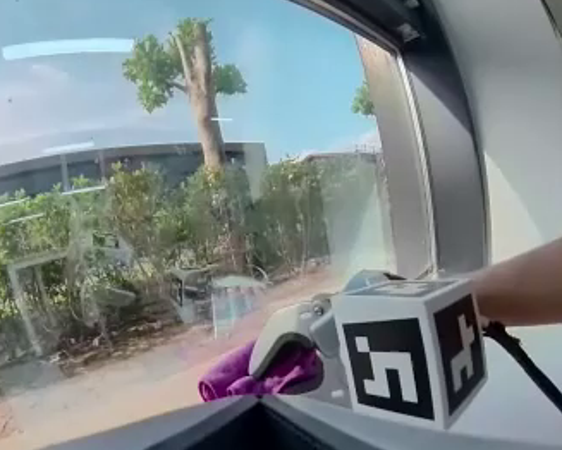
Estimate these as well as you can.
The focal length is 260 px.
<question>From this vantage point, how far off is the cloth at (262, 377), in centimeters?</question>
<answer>22.5 centimeters</answer>
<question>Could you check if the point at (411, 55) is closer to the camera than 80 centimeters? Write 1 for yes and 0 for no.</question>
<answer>1</answer>
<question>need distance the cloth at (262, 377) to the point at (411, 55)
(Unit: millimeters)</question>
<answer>744 millimeters</answer>
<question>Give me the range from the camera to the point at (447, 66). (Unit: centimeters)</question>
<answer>51.9 centimeters</answer>
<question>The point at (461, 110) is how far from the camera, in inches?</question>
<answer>20.5 inches</answer>
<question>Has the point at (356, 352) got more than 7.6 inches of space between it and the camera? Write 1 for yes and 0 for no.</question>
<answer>0</answer>
